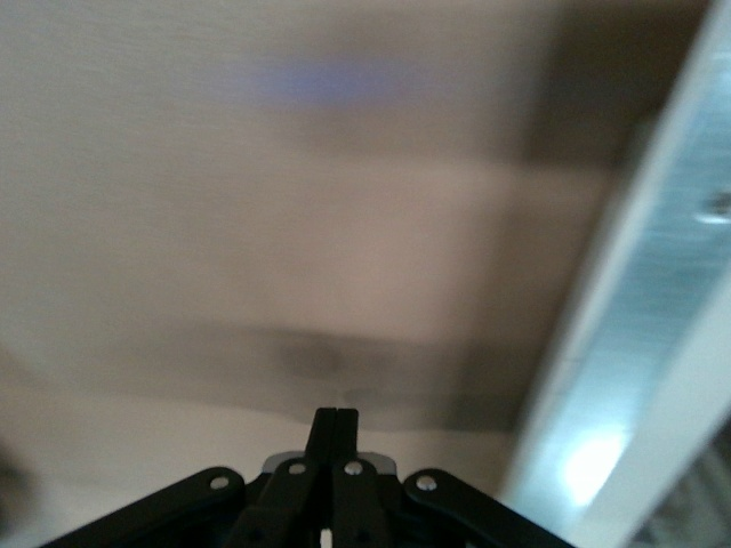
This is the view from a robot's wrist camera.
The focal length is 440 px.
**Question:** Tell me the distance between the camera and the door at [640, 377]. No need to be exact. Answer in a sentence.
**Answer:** Its depth is about 11 cm.

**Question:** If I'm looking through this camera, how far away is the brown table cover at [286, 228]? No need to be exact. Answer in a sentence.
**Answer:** I'd estimate 13 cm.

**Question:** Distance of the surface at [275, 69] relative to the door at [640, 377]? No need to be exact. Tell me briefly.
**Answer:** Roughly 12 cm in a straight line.

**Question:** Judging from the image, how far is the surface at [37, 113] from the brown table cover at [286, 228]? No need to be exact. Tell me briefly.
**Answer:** Approximately 7 cm.

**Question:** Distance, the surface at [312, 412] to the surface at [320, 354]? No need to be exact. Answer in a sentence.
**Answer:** I get 3 cm.

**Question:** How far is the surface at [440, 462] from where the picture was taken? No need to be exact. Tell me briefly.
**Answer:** 18 cm from the camera.

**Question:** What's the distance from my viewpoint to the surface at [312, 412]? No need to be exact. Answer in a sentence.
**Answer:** It's 17 cm away.

